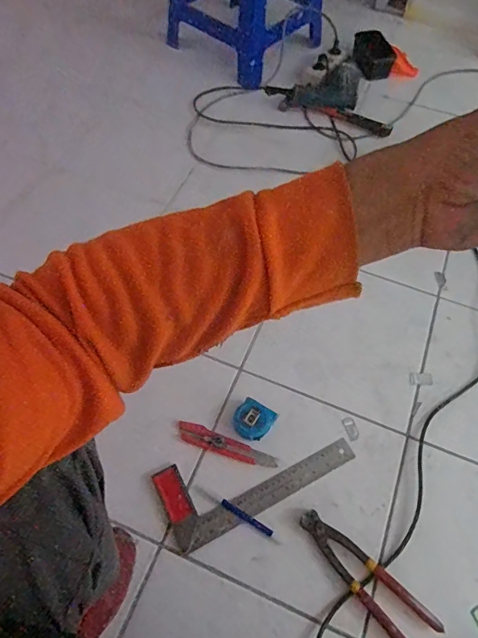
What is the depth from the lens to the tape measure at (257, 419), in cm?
70.2
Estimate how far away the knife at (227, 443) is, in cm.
69.7
